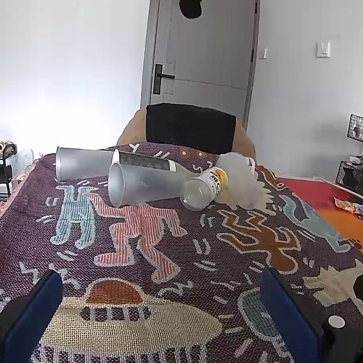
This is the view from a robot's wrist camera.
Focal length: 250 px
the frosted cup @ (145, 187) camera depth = 47.5 cm
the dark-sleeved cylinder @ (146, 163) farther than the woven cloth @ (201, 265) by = 18.9 cm
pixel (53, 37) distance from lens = 146.7 cm
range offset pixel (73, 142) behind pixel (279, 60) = 32.0 cm
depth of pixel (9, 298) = 21.6 cm
